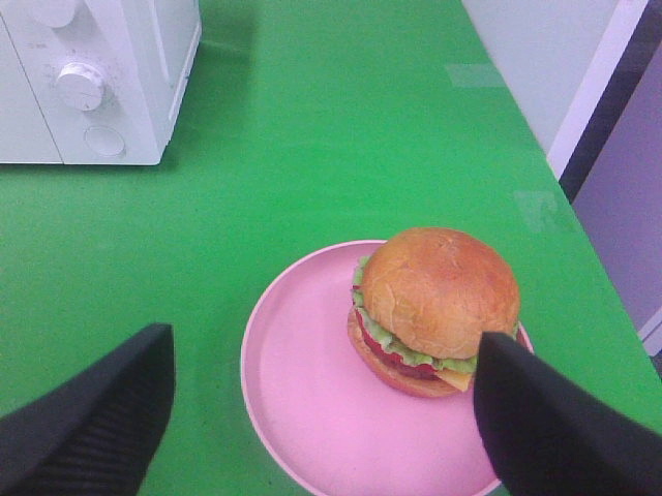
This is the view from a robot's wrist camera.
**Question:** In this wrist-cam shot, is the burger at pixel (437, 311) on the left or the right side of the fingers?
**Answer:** Right.

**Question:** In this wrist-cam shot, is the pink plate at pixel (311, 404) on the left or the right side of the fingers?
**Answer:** Left.

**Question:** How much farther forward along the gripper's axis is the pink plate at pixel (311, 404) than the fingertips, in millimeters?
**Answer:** Approximately 194 millimeters.

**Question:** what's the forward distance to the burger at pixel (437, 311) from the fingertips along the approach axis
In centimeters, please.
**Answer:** Approximately 18.0 centimeters.

